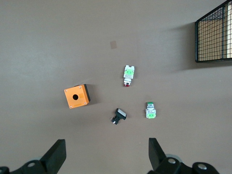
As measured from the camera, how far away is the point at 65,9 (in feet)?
1.808

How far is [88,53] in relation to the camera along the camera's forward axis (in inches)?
22.54

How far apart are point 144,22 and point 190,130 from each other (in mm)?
490

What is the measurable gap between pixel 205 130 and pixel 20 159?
33.52 inches

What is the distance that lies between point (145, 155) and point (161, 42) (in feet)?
1.611

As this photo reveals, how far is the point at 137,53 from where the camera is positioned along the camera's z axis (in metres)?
0.565

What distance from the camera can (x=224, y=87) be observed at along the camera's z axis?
1.868 ft

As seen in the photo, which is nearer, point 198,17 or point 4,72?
point 198,17

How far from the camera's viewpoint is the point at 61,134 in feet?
2.058

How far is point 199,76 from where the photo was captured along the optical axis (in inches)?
22.36

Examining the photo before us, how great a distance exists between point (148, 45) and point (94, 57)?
223 mm

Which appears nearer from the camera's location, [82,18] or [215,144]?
[82,18]

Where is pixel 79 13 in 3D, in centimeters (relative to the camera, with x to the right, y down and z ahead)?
(-14.8, -29.8, 55.1)

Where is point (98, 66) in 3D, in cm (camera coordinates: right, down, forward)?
(-7.8, -9.2, 57.8)

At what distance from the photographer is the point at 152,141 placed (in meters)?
0.140

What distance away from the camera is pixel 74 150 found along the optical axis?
636mm
